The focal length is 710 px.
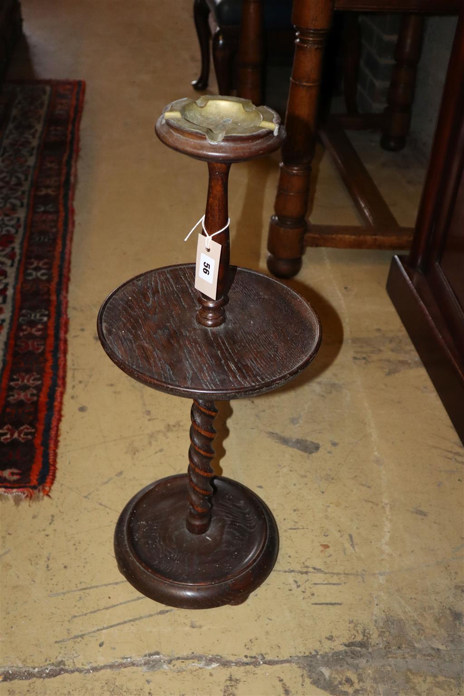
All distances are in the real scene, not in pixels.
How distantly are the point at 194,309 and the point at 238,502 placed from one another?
1.77 ft

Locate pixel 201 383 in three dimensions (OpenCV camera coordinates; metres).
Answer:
(-0.05, 0.05, 1.10)

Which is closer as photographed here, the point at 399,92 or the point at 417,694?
the point at 417,694

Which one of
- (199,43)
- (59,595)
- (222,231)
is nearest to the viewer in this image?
(222,231)

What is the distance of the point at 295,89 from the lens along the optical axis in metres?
2.04

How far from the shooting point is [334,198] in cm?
293

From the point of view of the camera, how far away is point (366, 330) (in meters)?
2.21

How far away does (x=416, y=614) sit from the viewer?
4.75 ft

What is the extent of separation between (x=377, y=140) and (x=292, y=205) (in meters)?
1.36

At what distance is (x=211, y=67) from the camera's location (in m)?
4.28

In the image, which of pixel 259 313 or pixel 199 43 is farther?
pixel 199 43

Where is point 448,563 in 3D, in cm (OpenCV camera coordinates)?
(47, 47, 155)

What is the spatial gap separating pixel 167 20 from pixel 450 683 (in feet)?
15.9

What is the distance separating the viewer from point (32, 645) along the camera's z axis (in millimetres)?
1364

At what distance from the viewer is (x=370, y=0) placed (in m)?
1.95

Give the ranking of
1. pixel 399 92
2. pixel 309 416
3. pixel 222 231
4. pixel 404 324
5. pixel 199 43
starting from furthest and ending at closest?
pixel 199 43 > pixel 399 92 > pixel 404 324 > pixel 309 416 > pixel 222 231

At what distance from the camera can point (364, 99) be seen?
3748mm

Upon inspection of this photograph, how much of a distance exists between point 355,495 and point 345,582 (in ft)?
0.79

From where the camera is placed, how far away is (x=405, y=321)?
223 centimetres

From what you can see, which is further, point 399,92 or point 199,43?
point 199,43

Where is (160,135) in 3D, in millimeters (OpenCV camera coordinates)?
(-104, -309, 1038)

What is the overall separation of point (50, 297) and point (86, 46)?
284 centimetres

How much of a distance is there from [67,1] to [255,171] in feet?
10.1
